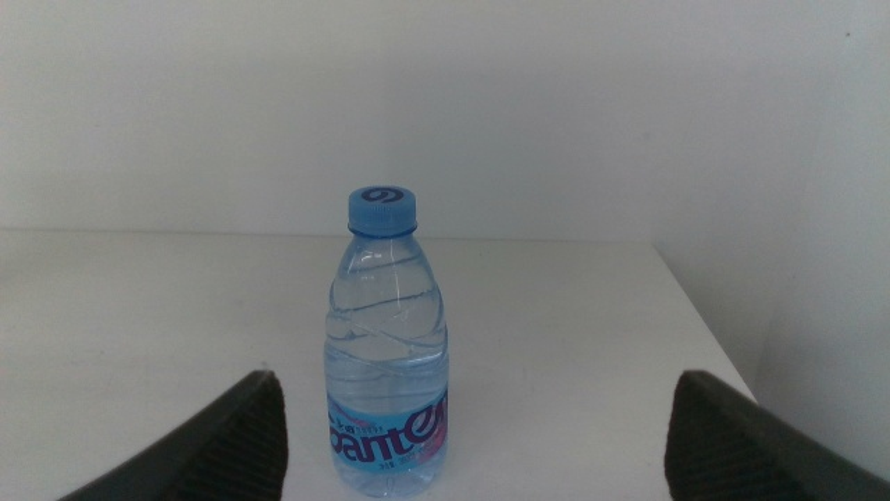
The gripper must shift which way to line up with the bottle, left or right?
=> left
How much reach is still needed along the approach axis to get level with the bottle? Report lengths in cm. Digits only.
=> 17.8
